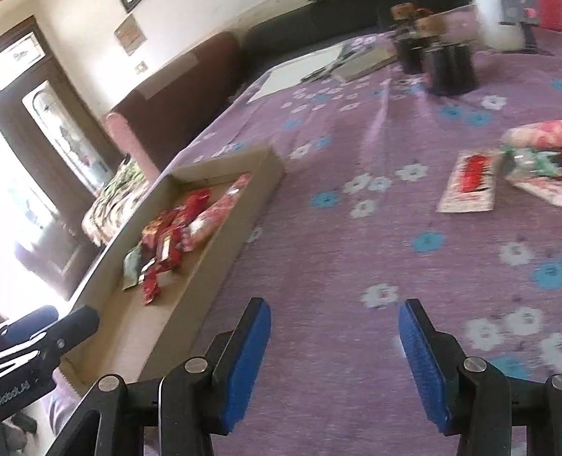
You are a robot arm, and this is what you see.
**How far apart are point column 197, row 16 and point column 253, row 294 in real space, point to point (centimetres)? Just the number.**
217.7

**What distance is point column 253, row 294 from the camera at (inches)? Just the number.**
9.2

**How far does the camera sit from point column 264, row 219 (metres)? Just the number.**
0.295

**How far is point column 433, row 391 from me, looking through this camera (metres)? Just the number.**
0.068

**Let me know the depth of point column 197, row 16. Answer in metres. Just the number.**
1.723

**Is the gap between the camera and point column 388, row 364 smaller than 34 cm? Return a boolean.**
True

